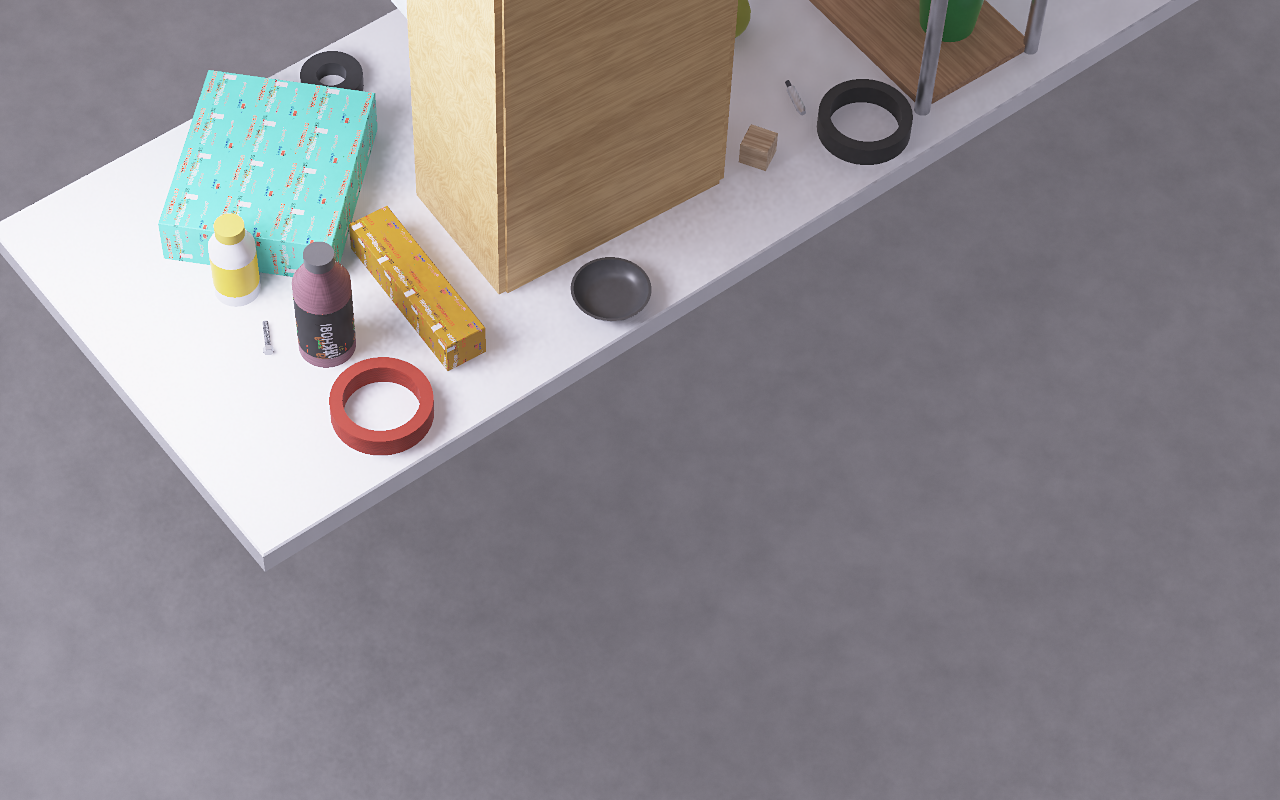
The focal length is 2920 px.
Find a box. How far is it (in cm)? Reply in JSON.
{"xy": [269, 168], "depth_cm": 297.6}
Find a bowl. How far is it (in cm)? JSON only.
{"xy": [611, 289], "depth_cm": 296.6}
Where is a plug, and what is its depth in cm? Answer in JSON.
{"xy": [795, 98], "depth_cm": 311.6}
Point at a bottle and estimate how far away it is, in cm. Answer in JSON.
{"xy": [233, 262], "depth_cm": 288.7}
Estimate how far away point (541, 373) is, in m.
2.907
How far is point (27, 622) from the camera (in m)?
3.652
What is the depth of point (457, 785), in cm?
353.6
